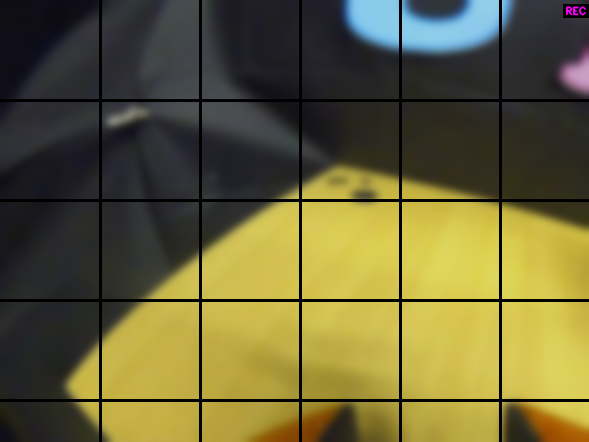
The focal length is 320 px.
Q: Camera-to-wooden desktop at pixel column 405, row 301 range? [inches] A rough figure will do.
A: 14 in
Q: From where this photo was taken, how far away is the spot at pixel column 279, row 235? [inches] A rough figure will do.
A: 21 in
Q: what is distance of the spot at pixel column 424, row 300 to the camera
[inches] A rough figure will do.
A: 14 in
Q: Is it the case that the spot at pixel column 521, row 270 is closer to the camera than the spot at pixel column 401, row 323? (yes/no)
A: No
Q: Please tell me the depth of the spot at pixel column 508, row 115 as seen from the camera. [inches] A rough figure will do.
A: 18 in
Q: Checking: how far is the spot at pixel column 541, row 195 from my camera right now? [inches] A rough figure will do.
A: 19 in
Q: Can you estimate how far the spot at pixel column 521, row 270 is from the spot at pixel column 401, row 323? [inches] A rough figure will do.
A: 9 in
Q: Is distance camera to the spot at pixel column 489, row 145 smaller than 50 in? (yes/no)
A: Yes
